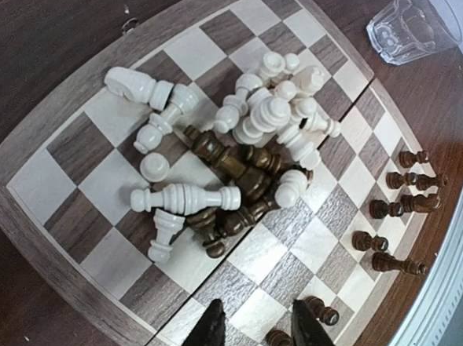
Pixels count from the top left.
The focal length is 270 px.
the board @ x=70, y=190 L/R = left
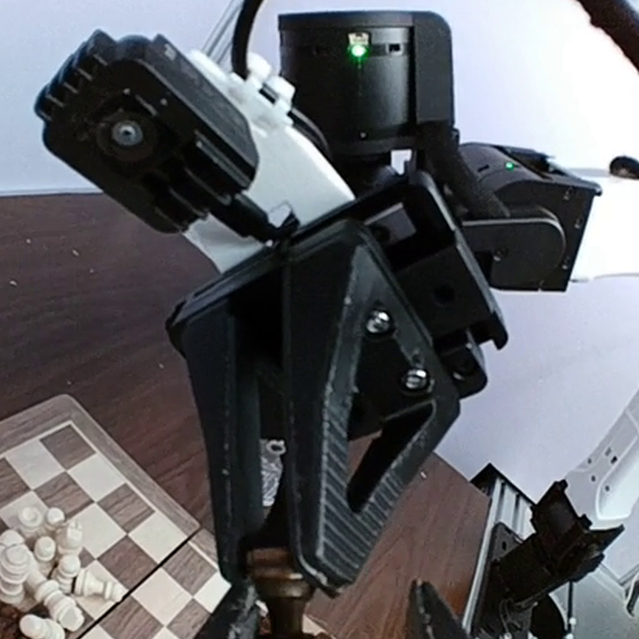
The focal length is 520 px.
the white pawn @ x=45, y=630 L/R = left
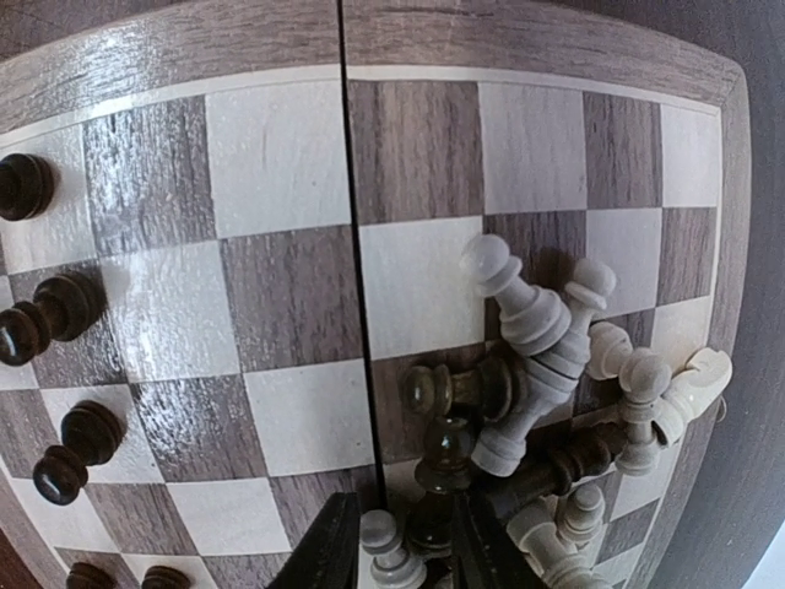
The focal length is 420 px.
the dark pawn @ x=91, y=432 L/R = left
